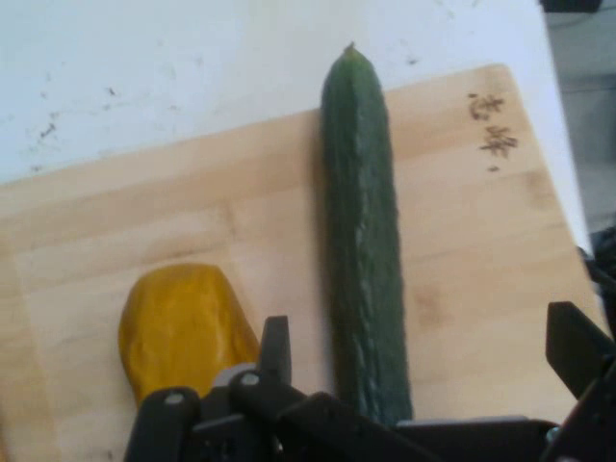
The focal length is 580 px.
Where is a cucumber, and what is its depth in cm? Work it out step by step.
Location: (360, 221)
Endpoints: (326, 237), (398, 232)
Size in the image = sqrt((398 - 326)^2 + (237 - 232)^2) = 72 px
Actual size: about 3.7 cm
Depth = focal length * actual size / size in the image = 580 * 3.7 / 72 = 29.8 cm
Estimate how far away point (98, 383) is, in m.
0.309
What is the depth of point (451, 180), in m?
0.328
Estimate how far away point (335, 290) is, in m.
0.292
